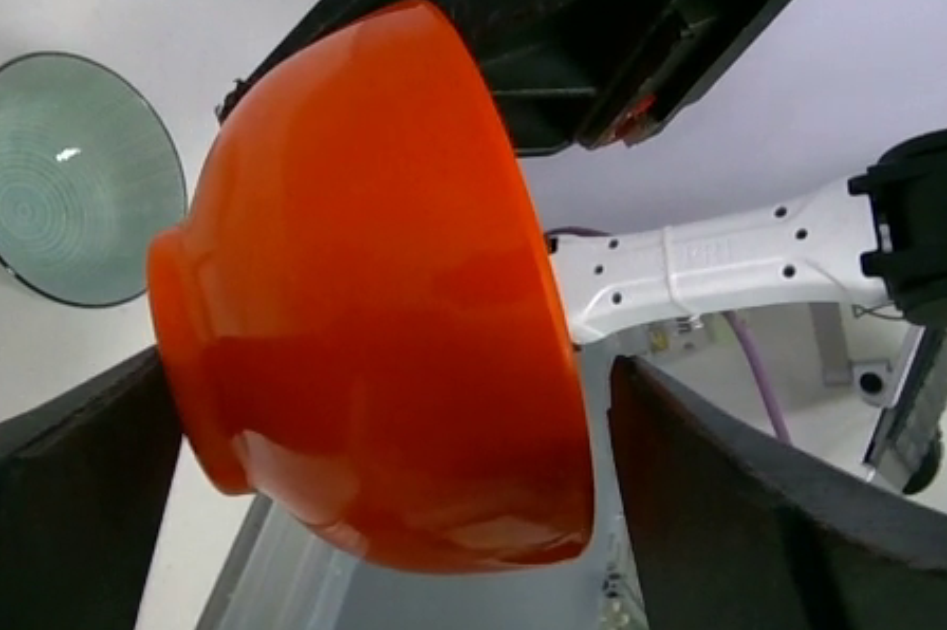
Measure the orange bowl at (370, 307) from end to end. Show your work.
Real size ~ 8.7 cm
Opposite edges: (285, 64), (430, 570)
Apparent size = sqrt((430 - 285)**2 + (570 - 64)**2) = 526 px
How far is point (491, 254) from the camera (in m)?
0.113
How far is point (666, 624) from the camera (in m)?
0.110
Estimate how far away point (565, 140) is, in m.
0.200
